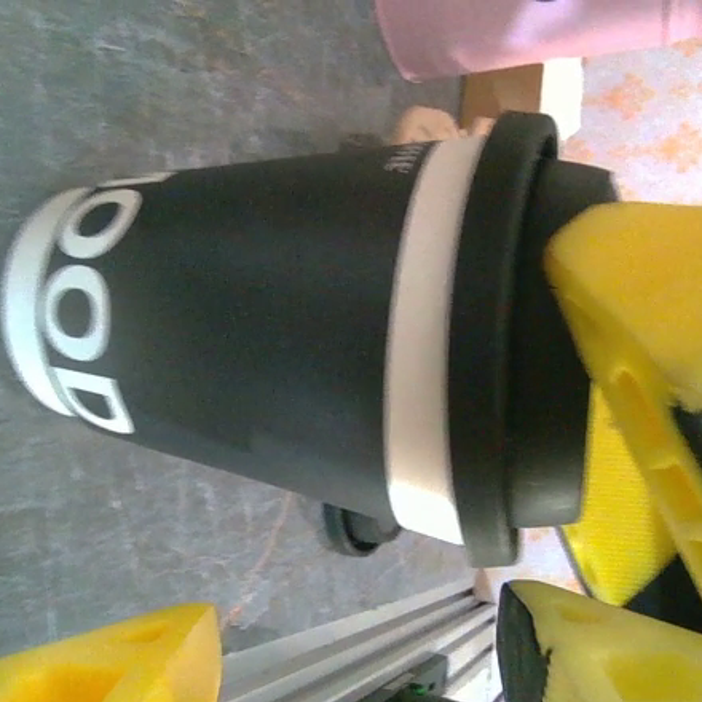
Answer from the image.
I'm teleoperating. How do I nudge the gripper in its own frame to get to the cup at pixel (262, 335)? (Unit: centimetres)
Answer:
Left: 1.7 cm / up: 3.2 cm / forward: 3.4 cm.
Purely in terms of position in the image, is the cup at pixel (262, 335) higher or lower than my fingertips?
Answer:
Higher.
